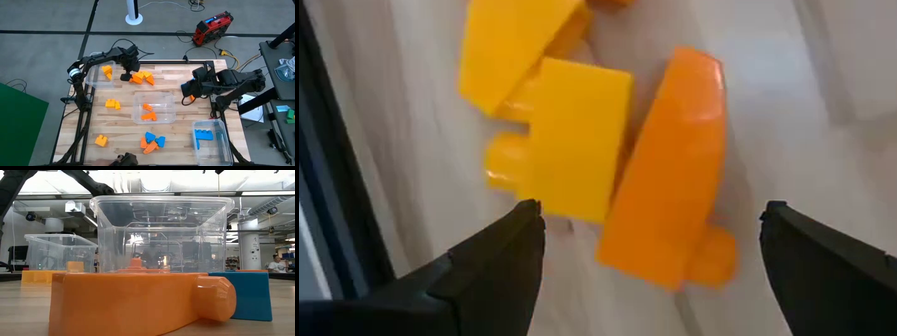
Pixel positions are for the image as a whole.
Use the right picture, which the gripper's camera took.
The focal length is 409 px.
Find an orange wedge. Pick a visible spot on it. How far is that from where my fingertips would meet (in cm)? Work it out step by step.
Where the fingertips would meet: pixel (655, 219), depth ≈ 11.0 cm
Orange wedge: pixel (671, 185), depth ≈ 16.4 cm
Forward = object depth − fingertip depth = 16.4 − 11.0 = 5.4 cm
Right of the fingertips ≈ 1.1 cm
Down from the fingertips ≈ -0.4 cm
Total distance = √(forward² + right² + down²) = √(5.4² + 1.1² + (-0.4)²) = 5.5 cm
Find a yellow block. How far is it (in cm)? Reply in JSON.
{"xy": [568, 140], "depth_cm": 16.7}
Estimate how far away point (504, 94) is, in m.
0.169
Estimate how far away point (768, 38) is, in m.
0.190
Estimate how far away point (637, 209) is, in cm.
16.6
